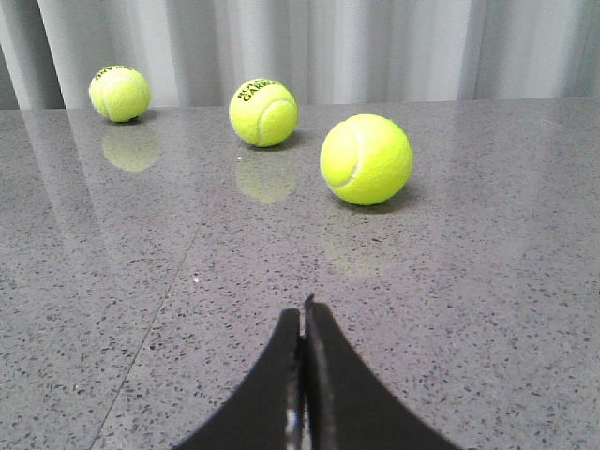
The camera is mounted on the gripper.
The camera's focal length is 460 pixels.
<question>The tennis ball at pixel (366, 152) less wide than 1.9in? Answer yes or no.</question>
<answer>No.</answer>
